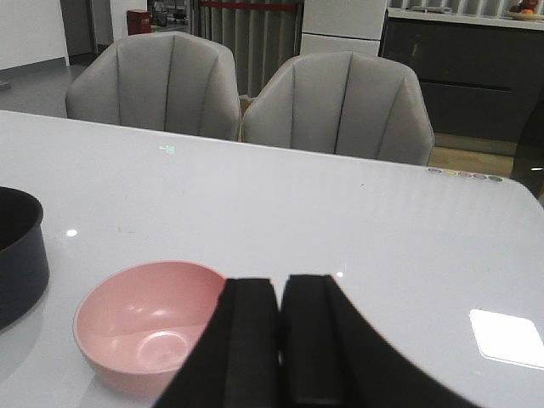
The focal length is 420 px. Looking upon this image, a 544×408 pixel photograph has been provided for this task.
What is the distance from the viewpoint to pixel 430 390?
0.065m

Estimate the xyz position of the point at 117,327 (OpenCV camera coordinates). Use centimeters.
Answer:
(-13.6, 12.0, 37.8)

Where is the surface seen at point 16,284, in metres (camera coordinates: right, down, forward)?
(-0.236, 0.084, 0.395)

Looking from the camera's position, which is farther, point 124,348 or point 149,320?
point 149,320

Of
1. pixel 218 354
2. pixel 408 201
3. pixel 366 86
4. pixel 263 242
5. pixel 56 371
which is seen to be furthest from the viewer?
pixel 366 86

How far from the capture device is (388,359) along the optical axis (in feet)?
0.238

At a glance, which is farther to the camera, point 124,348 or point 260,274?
point 260,274

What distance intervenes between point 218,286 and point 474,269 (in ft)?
1.131

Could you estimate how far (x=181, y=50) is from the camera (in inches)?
47.01

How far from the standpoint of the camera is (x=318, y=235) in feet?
1.932

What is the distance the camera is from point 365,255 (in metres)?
0.553

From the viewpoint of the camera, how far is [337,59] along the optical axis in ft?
3.723

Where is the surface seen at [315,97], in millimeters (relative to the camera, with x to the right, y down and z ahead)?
(126, -263, 1135)

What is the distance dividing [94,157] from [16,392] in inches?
20.19

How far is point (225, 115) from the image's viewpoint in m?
1.096

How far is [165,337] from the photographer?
38.9 centimetres

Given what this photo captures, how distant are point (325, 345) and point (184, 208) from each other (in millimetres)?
570

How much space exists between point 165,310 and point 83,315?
0.259 ft

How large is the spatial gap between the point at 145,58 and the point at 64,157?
1.725 ft

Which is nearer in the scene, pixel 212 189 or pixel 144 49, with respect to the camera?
pixel 212 189

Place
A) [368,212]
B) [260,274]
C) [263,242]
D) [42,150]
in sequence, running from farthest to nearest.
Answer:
[42,150], [368,212], [263,242], [260,274]

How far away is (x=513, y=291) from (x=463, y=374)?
0.172 m

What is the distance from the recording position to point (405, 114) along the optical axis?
1.029 metres
